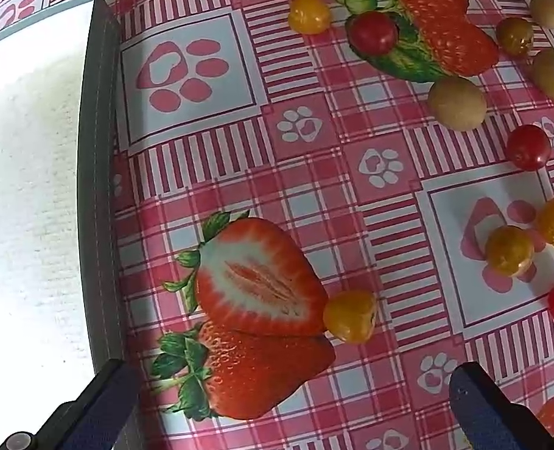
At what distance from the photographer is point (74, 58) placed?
0.597ft

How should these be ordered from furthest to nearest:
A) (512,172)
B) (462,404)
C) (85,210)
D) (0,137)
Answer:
(0,137) → (512,172) → (85,210) → (462,404)

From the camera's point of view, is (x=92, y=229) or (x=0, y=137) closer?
(x=92, y=229)

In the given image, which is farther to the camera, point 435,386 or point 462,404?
point 435,386

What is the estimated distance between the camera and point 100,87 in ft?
0.508

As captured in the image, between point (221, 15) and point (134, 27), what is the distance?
51 millimetres

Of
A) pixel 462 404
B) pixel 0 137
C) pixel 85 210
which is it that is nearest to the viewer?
pixel 462 404

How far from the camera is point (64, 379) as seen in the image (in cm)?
15.2

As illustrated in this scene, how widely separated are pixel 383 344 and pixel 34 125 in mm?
214

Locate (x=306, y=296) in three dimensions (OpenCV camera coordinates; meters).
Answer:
(0.012, 0.030, 0.154)

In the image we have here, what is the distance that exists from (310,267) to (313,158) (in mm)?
48

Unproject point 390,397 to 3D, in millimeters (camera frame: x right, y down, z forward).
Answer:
(49, 74, 144)

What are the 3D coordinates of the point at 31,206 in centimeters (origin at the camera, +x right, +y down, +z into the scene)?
(-12.9, -1.2, 16.8)

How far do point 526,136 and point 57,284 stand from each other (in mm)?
232

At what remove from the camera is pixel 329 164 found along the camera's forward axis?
6.38 inches

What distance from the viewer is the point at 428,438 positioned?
13.9cm

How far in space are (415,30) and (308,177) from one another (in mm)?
102

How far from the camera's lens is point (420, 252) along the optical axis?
0.153m

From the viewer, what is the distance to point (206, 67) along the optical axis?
17.5cm

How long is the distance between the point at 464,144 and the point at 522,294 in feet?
0.249

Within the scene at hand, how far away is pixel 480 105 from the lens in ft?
0.459

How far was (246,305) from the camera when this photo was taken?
155 millimetres
